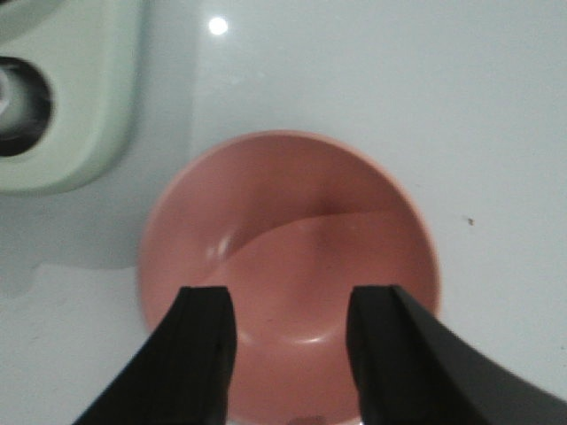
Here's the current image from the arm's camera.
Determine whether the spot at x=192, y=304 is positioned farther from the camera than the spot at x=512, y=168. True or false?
False
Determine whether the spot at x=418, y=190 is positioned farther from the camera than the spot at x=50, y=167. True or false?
True
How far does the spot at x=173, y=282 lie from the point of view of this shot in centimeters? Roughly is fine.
21 centimeters from the camera.
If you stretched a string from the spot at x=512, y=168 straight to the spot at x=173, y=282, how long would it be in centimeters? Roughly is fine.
They're about 20 centimeters apart.
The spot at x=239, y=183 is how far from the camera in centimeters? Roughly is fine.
The depth is 22 centimeters.
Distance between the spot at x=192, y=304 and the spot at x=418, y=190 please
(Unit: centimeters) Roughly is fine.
Somewhere around 18 centimeters.
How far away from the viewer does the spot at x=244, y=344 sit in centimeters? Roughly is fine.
23 centimeters.
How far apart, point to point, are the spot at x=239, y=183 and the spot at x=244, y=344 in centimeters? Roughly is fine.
Best guess: 9 centimeters.
